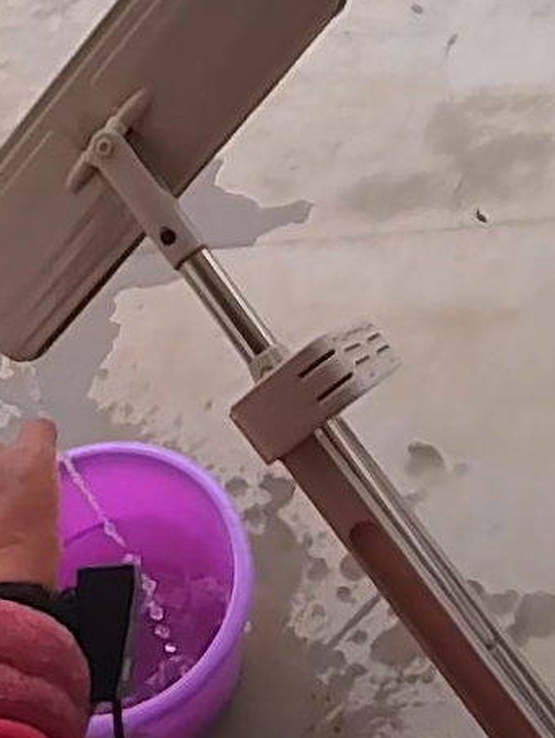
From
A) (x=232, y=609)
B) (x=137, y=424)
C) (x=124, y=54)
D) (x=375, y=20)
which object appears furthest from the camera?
(x=375, y=20)

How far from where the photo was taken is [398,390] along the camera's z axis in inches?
71.11

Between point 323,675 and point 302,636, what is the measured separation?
0.316 ft

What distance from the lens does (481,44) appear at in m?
2.670

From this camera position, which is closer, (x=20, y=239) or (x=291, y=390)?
(x=291, y=390)

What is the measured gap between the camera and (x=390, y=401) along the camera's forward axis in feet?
5.908

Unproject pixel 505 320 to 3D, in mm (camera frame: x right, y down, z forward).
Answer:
(499, -109, 1992)

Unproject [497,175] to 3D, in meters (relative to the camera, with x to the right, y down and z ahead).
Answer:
(0.559, -0.493, 2.314)

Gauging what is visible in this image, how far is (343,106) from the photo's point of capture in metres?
2.450

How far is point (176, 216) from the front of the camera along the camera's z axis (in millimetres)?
536

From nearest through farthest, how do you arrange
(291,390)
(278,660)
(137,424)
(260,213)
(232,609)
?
(291,390) < (232,609) < (278,660) < (137,424) < (260,213)

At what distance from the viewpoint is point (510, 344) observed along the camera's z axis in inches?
77.49

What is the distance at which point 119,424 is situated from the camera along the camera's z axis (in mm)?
1879

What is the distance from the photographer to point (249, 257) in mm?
2095

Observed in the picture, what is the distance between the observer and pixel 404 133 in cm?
241.1

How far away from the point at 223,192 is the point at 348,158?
1.109 feet

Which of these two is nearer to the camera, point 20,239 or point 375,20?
point 20,239

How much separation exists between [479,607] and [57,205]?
0.357m

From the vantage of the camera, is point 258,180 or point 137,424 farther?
point 258,180

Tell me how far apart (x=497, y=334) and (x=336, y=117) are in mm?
807

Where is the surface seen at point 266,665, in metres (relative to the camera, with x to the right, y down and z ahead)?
(-0.017, 0.491, 1.520)

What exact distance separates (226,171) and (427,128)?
0.559m
